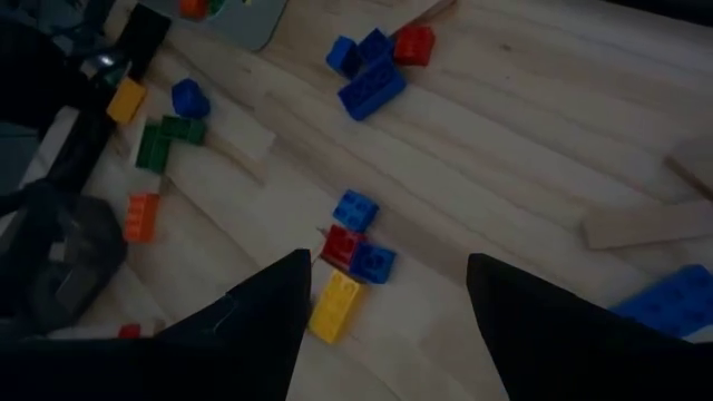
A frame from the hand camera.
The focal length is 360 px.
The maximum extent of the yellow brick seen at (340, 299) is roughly 64 mm.
